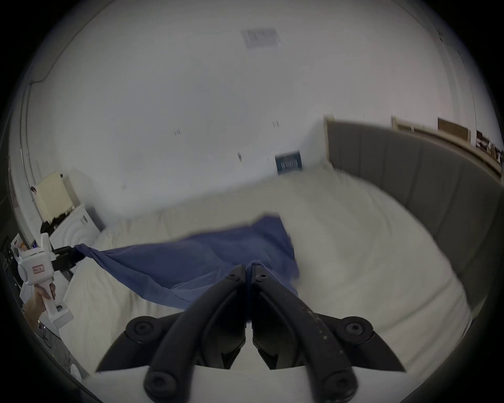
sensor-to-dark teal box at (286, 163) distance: 96.7 cm
